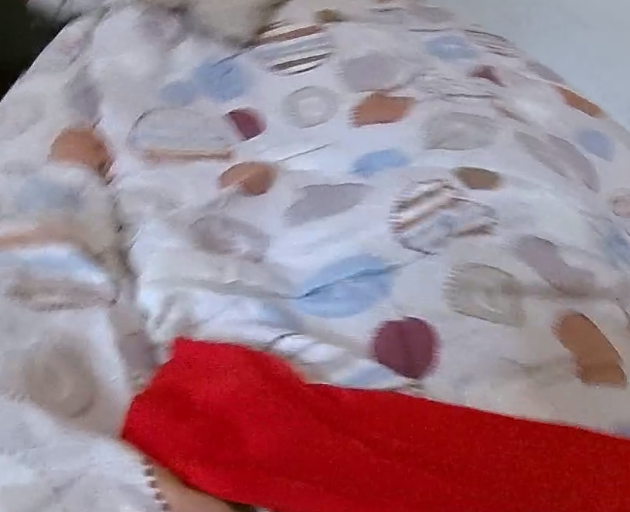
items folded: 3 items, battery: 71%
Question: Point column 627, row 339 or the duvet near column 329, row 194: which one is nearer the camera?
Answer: point column 627, row 339

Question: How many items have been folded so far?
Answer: 3 items

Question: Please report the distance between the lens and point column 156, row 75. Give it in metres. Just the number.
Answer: 0.502

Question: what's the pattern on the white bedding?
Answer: multicolored dots, some striped

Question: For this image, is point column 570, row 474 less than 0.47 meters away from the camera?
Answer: Yes.

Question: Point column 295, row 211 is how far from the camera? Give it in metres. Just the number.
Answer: 0.415

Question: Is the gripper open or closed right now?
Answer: I can't tell, since no gripper jaws are clearly visible in this view.

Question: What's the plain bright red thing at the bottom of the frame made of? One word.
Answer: Fabric

